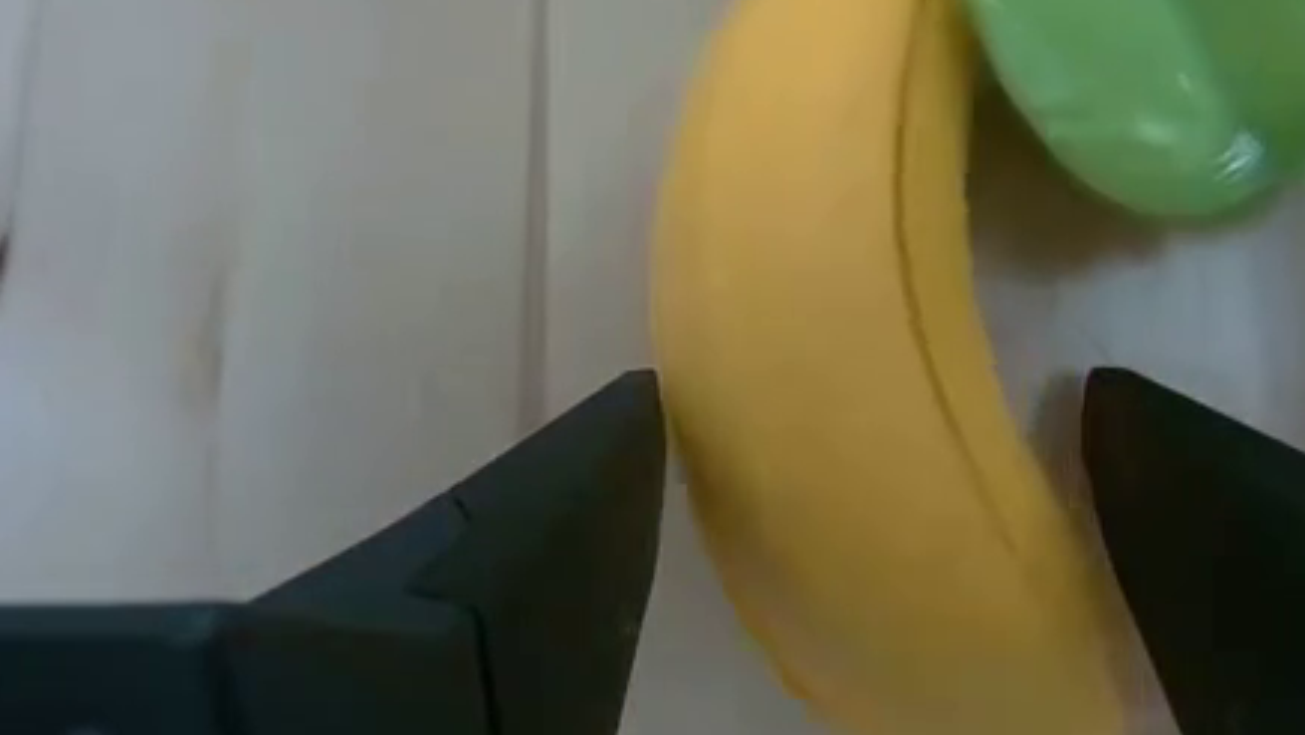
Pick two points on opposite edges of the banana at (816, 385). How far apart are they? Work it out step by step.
True size ≈ 3.2 cm
Edges: (673, 421), (986, 343)
Size in pixels = √((986 − 673)² + (421 − 343)²) = 323 px
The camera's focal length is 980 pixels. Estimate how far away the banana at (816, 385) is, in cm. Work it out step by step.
Distance from the camera = focal length × true size / size in pixels = 980 × 3.2 / 323 = 9.7 cm
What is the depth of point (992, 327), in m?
0.12
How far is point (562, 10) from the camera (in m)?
0.13
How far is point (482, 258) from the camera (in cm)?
12.5
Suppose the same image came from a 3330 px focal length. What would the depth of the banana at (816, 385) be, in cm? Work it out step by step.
Distance from the camera = focal length × true size / size in pixels = 3330 × 3.2 / 323 = 33.0 cm
